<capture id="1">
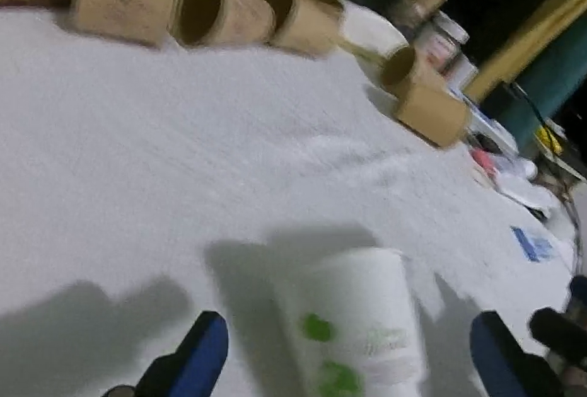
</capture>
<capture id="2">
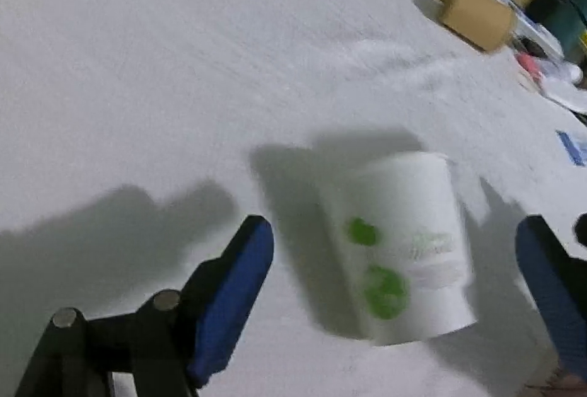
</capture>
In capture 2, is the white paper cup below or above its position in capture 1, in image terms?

above

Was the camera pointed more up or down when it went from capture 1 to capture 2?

down

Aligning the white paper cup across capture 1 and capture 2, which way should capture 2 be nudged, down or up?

down

